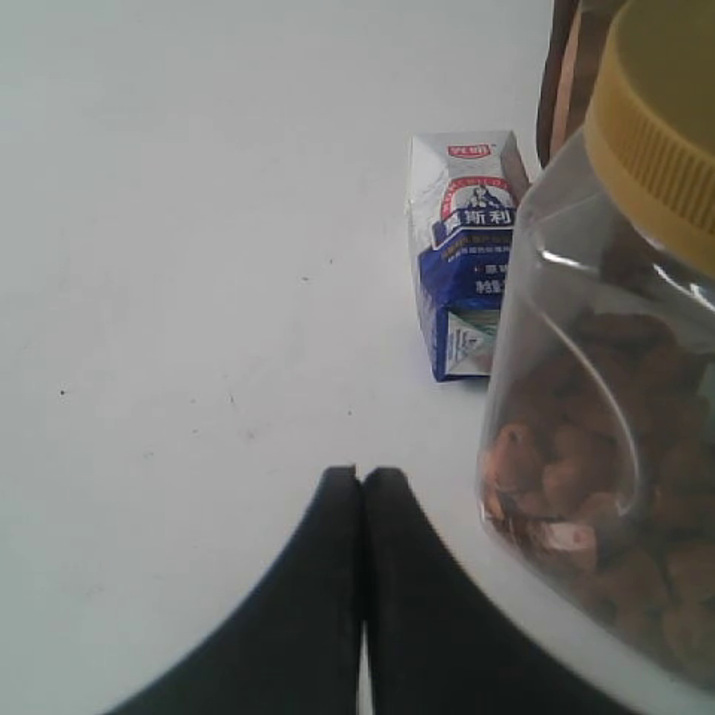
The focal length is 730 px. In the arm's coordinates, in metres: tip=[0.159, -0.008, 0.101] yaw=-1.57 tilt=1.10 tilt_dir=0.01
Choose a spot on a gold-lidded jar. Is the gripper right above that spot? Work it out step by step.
Gold-lidded jar: at (654, 446)
Where the gripper would land: (360, 711)
Offset right in the image ≈ 0.058 m
Offset up in the image ≈ 0.025 m
Image right, in the arm's axes = (cos(yaw), sin(yaw)) = (cos(-1.57), sin(-1.57)) = (0.001, -1.000)
Image up, in the arm's axes = (-sin(yaw), cos(yaw)) = (1.000, 0.001)
Move = offset right × image right + offset up × image up = 0.058 × (0.001, -1.000) + 0.025 × (1.000, 0.001) = (0.025, -0.058) m
Target = tip + move = (0.159, -0.008) + (0.025, -0.058) = (0.184, -0.066) m
Distance to move = √(0.025² + (-0.058)²) = 0.063 m
Lined up (within 0.02 m)? 0.063 ≥ 0.02, so no
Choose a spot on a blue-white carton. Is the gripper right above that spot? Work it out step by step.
Blue-white carton: at (465, 253)
Where the gripper would land: (360, 711)
Offset right in the image ≈ 0.036 m
Offset up in the image ≈ 0.131 m
Image right, in the arm's axes = (cos(yaw), sin(yaw)) = (cos(-1.57), sin(-1.57)) = (0.001, -1.000)
Image up, in the arm's axes = (-sin(yaw), cos(yaw)) = (1.000, 0.001)
Move = offset right × image right + offset up × image up = 0.036 × (0.001, -1.000) + 0.131 × (1.000, 0.001) = (0.131, -0.036) m
Target = tip + move = (0.159, -0.008) + (0.131, -0.036) = (0.290, -0.044) m
Distance to move = √(0.131² + (-0.036)²) = 0.136 m
Lined up (within 0.02 m)? 0.136 ≥ 0.02, so no
